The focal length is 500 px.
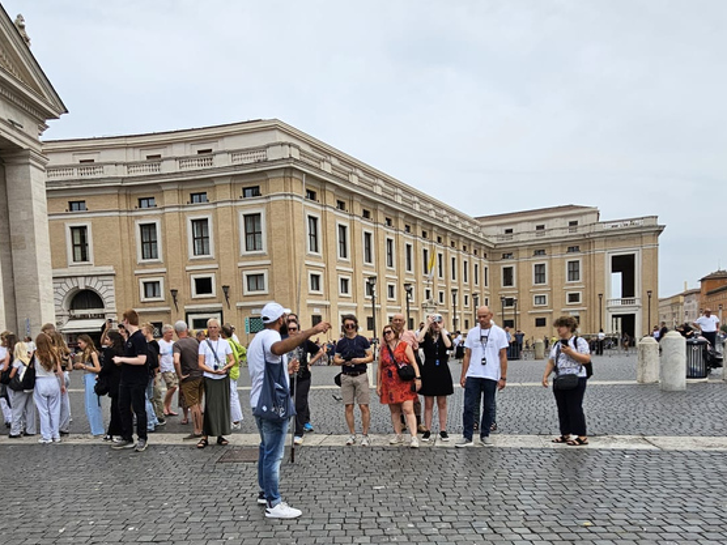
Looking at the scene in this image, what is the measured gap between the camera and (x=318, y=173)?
32855 millimetres

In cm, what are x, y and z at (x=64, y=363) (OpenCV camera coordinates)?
(-491, 150, 777)

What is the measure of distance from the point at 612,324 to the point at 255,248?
4356 cm

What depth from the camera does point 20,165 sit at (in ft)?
71.5

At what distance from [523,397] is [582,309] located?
170 ft

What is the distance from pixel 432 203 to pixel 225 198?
2659cm

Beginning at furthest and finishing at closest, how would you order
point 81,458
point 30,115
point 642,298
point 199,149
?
point 642,298 → point 199,149 → point 30,115 → point 81,458

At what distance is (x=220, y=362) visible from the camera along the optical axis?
716 centimetres

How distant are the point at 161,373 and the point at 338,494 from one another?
223 inches

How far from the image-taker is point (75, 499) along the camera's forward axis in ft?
16.2

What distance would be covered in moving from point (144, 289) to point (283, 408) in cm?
3117

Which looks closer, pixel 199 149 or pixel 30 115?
pixel 30 115

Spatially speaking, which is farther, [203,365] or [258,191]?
[258,191]

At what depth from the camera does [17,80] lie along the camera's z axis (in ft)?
67.6

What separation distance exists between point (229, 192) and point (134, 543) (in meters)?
29.7

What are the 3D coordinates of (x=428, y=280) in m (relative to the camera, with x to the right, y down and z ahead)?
(5.85, 0.69, 47.16)

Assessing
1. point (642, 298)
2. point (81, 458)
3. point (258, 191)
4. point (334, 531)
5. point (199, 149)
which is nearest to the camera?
point (334, 531)

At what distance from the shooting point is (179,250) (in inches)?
1268

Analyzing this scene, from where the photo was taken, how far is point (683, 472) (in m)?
5.74

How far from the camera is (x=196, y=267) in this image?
106 ft

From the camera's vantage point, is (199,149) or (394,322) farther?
(199,149)

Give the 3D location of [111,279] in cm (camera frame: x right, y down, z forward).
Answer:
(-1692, 44, 3196)

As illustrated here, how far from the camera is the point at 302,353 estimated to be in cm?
745
